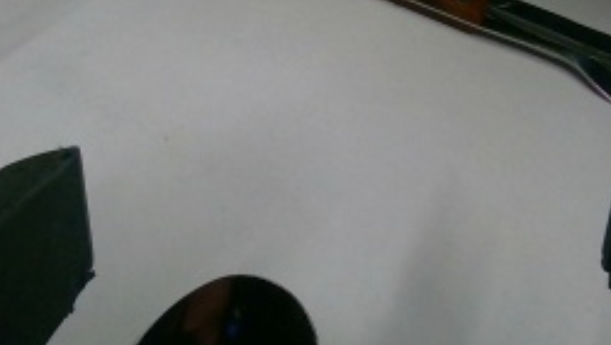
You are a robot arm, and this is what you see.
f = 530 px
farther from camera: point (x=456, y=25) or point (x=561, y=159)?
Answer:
point (x=456, y=25)
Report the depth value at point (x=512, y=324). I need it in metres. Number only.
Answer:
0.143
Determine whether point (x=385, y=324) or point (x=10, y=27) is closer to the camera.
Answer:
point (x=385, y=324)
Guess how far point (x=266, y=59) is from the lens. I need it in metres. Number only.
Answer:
0.189
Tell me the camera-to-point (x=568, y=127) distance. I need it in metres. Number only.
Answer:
0.190
